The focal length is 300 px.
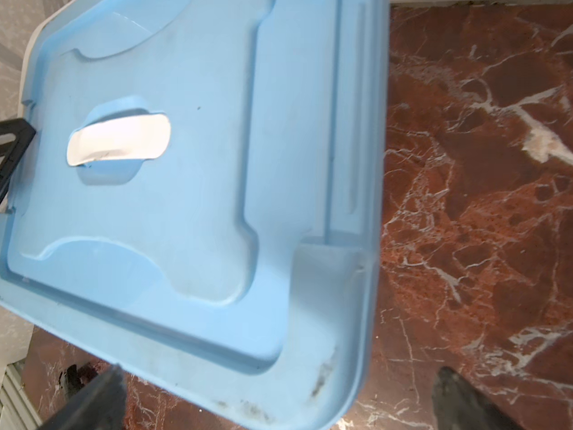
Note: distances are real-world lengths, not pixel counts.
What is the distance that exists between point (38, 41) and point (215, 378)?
0.317 metres

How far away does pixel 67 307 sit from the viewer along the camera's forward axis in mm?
203

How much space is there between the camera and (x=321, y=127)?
121mm

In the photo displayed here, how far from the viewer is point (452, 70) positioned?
270 millimetres

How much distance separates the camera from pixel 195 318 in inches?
5.96

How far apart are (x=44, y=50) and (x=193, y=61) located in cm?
20.0

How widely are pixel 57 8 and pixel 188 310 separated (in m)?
0.657

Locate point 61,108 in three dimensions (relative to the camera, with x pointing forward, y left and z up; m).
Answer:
(0.234, 0.180, 0.080)

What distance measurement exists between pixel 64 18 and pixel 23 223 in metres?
0.165

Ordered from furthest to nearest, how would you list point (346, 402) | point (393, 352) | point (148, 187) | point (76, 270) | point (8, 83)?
point (8, 83) > point (393, 352) > point (76, 270) > point (148, 187) > point (346, 402)

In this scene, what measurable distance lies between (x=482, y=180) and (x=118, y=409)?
0.278 meters

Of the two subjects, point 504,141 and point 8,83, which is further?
point 8,83

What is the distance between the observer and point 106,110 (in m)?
0.200

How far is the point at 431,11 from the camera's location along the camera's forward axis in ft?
0.923

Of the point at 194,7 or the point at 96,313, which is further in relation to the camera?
the point at 96,313

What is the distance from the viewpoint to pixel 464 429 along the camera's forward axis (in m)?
0.082

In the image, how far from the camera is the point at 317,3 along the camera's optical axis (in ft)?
0.411

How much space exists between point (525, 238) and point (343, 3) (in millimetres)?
220

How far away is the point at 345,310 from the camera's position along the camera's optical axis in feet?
0.352

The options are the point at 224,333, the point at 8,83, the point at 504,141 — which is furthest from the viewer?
the point at 8,83

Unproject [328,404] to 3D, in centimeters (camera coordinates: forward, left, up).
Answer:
(11.0, -1.4, -6.2)

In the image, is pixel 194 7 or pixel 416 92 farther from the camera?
pixel 416 92

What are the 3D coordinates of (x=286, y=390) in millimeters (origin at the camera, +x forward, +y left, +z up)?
(117, 1, -62)
